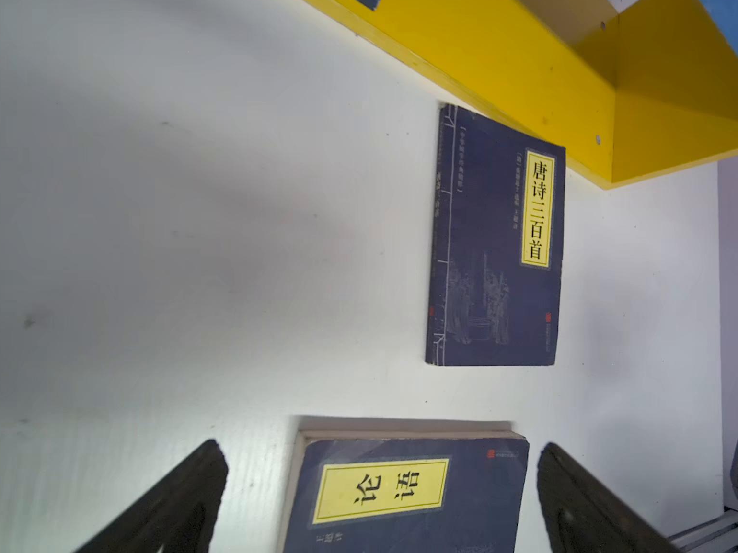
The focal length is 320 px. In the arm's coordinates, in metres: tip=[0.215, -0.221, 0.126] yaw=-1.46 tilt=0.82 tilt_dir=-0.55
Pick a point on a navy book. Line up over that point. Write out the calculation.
Navy book: pixel (498, 212)
Going straight down, the gripper lands at: (279, 391)
Gap right in the picture ≈ 0.168 m
Gap up in the picture ≈ 0.119 m
Picture right, in the arm's axes = (cos(yaw), sin(yaw)) = (cos(-1.46), sin(-1.46)) = (0.111, -0.994)
Picture up, in the arm's axes = (-sin(yaw), cos(yaw)) = (0.994, 0.111)
Move = gap right × picture right + gap up × picture up = 0.168 × (0.111, -0.994) + 0.119 × (0.994, 0.111) = (0.137, -0.154) m
Goal = tip + move = (0.215, -0.221) + (0.137, -0.154) = (0.352, -0.375) m
Distance to move = √(0.137² + (-0.154)²) = 0.206 m
Lined up before the move (within 0.02 m)? 0.206 ≥ 0.02, so no
